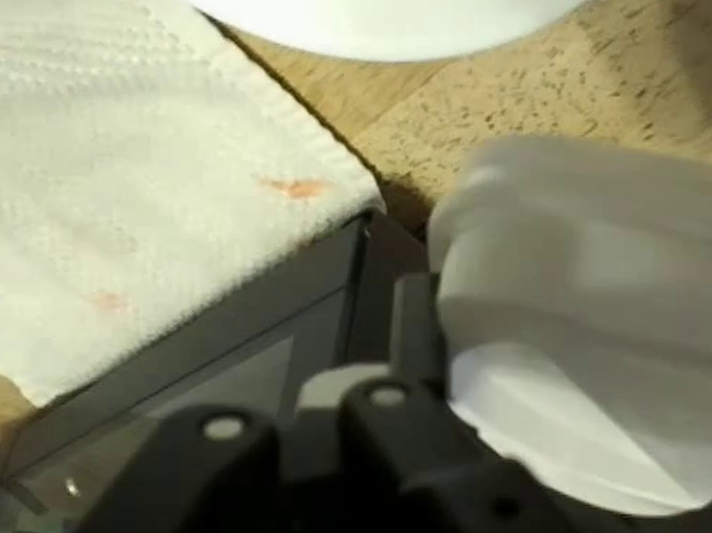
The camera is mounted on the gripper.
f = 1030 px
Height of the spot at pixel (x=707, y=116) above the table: 0.000 m
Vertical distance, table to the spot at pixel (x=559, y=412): 0.156 m
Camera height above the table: 0.229 m
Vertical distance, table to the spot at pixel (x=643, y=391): 0.153 m
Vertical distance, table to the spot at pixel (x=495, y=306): 0.148 m
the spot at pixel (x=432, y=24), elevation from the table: 0.029 m
